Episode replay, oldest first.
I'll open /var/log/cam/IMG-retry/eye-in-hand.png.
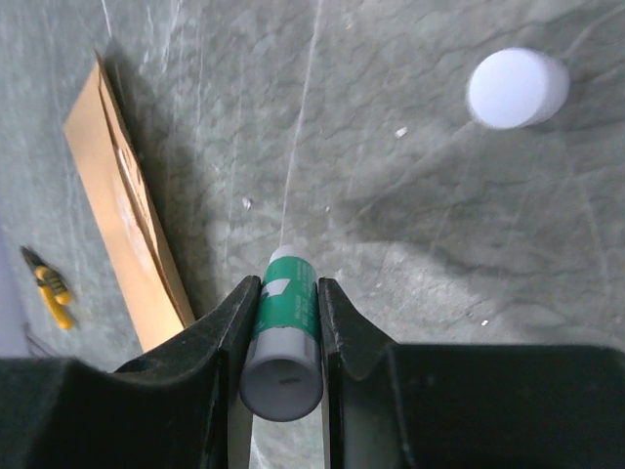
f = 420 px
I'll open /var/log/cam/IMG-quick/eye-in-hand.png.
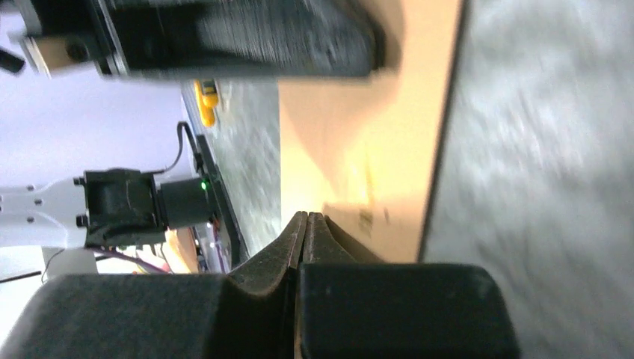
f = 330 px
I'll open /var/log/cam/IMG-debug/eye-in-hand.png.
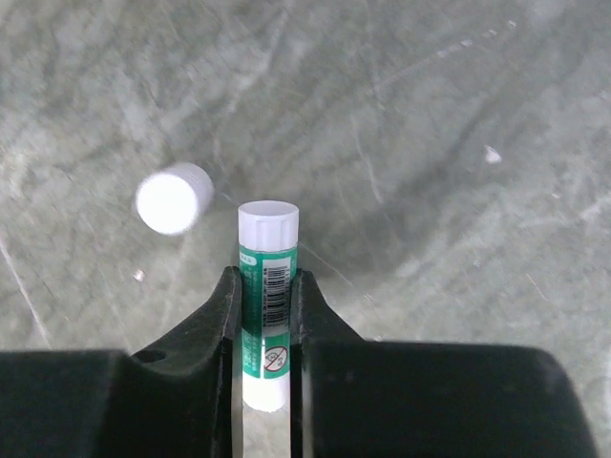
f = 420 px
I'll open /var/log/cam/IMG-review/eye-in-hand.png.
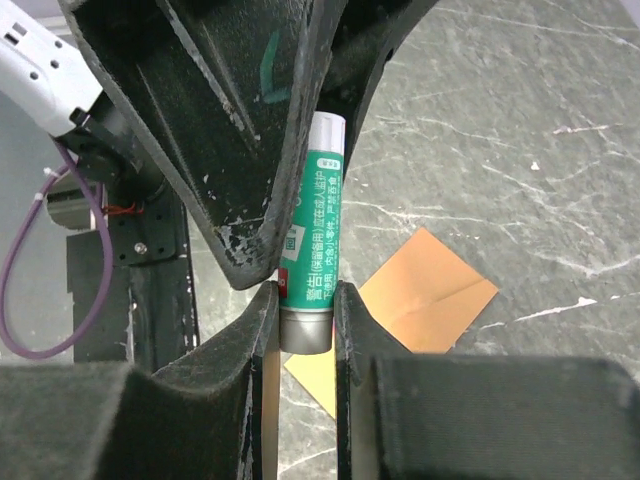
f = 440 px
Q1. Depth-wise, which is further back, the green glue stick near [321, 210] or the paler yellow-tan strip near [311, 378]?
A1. the paler yellow-tan strip

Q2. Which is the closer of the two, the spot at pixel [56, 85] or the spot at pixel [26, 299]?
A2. the spot at pixel [56, 85]

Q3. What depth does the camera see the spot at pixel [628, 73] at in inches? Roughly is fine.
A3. about 24 inches

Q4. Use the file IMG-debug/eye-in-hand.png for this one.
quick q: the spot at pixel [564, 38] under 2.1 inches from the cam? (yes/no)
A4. no

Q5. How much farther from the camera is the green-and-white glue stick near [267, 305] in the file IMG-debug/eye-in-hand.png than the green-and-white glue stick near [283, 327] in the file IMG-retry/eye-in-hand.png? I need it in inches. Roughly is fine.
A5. 1 inch

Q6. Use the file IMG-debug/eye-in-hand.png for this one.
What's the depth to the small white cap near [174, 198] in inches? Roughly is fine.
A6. about 5 inches

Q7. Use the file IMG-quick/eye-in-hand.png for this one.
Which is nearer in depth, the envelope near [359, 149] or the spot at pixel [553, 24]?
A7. the spot at pixel [553, 24]

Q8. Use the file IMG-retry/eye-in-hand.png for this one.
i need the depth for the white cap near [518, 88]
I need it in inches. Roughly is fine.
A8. about 4 inches

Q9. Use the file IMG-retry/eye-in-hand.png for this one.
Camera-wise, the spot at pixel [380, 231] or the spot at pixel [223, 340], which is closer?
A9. the spot at pixel [223, 340]

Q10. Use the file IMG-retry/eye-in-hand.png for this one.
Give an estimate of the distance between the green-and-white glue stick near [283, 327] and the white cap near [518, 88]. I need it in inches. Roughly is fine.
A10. about 3 inches

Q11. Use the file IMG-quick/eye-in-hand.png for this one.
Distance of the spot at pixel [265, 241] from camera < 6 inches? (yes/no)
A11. no

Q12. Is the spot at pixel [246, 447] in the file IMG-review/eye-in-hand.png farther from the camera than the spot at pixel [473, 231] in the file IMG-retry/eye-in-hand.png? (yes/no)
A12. no

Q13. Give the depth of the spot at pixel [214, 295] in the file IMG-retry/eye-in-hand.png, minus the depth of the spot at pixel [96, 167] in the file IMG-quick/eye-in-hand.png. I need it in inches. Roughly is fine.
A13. -15 inches

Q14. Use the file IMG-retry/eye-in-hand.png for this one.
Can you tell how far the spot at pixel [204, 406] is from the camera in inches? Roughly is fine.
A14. about 3 inches

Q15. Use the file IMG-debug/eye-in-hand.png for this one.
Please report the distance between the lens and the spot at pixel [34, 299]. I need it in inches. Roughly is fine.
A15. about 6 inches

